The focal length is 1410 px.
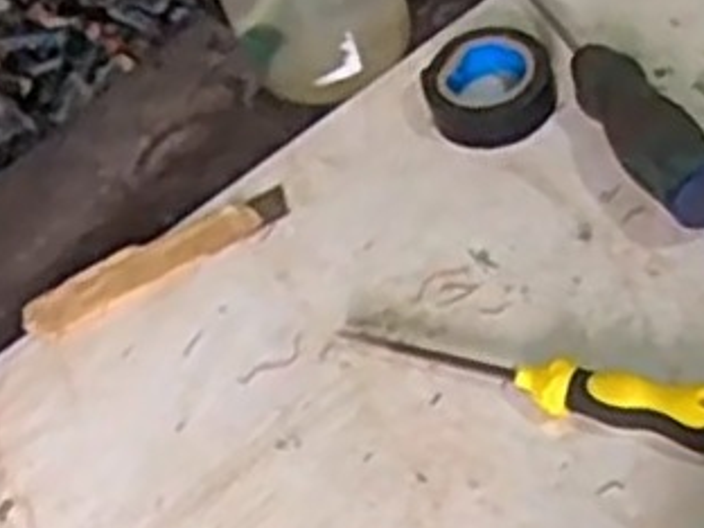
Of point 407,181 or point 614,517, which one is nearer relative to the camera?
point 614,517

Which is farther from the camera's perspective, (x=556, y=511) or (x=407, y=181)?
(x=407, y=181)

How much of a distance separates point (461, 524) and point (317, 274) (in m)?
0.127

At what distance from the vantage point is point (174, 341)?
0.526 metres

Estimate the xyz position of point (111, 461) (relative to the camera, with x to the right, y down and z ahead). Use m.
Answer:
(-0.082, 0.068, 0.498)

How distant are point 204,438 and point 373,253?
0.315 ft

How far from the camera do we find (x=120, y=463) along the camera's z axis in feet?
1.629

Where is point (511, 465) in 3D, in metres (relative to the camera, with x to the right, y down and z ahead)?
(0.052, 0.066, 0.457)

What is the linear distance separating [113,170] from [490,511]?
25.0 centimetres

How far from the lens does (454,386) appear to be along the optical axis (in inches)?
19.01

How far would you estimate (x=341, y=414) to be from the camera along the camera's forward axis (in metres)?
0.489

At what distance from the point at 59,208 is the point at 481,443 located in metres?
0.231

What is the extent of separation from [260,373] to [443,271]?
0.076 meters

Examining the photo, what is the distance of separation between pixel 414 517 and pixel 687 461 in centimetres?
9.0

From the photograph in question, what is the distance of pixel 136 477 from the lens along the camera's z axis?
49.1cm

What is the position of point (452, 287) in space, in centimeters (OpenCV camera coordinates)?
(3.7, 0.9, 51.5)

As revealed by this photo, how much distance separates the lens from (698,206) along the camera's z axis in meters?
0.483

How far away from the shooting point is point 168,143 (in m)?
0.619

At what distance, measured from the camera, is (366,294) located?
0.522 meters

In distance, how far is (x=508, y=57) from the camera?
0.573 meters
